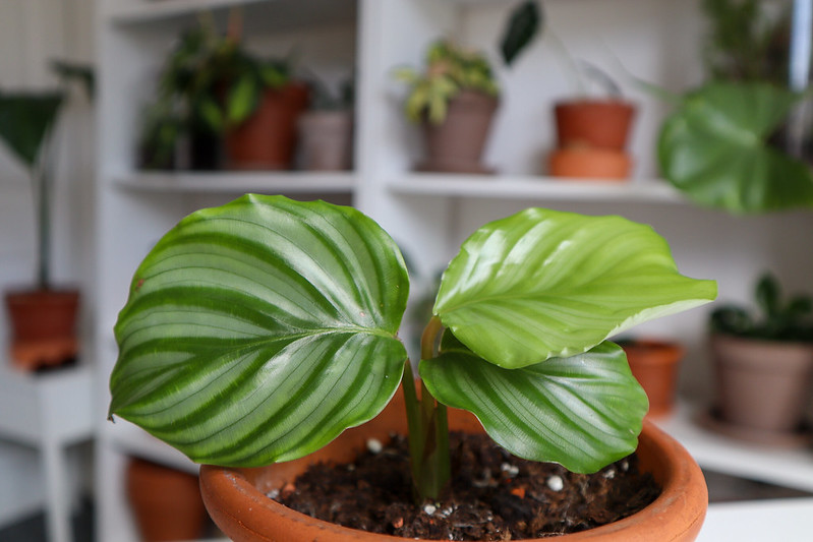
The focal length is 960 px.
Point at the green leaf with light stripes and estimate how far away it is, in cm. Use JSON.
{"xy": [260, 329], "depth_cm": 28.8}
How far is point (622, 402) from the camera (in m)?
0.295
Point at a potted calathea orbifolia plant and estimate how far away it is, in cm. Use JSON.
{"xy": [338, 358], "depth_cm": 28.6}
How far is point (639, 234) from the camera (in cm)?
30.8
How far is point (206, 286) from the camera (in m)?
0.290
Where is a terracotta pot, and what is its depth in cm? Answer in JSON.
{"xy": [290, 526], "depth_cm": 26.6}
